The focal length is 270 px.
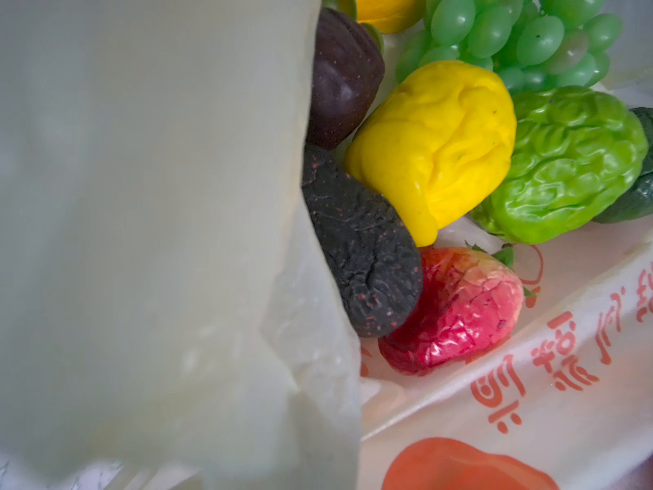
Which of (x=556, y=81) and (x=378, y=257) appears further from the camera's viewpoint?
(x=556, y=81)

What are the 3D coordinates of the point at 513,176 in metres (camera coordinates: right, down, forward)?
(0.091, -0.031, 0.143)

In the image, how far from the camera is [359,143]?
0.12m

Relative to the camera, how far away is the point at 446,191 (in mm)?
117

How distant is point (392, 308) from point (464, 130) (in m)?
0.07

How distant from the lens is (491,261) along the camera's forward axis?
0.13 metres

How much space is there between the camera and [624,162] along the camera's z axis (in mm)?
137

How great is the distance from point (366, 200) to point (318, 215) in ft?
0.07

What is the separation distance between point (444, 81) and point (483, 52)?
5.1 centimetres

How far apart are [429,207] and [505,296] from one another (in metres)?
0.05

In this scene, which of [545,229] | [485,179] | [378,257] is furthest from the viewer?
[545,229]

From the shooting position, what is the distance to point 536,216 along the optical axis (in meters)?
0.15

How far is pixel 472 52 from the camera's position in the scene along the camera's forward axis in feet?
0.50

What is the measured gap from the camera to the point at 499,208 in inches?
5.92

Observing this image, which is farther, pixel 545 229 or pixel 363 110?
pixel 545 229

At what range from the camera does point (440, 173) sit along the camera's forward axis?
4.50 inches

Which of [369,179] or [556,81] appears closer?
[369,179]

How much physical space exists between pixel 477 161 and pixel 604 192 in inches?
3.02

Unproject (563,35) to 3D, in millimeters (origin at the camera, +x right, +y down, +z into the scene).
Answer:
(114, -95, 147)

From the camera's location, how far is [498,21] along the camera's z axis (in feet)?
0.47

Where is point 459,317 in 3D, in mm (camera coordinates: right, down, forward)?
(56, 29, 120)

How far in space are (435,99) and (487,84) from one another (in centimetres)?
2.2

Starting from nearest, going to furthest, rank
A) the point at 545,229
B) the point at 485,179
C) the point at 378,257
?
the point at 378,257 < the point at 485,179 < the point at 545,229
